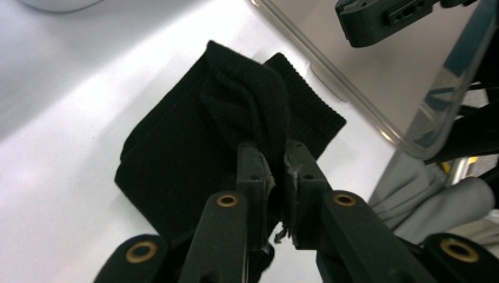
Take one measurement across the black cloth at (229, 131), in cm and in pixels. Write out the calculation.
Real size ~ 12.4 cm
Endpoints: (144, 214), (294, 70)
Size in pixels = sqrt((294 - 144)**2 + (214 - 70)**2) = 208 px
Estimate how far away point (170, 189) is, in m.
0.122
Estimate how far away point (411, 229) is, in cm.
28.6
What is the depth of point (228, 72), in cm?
9.9
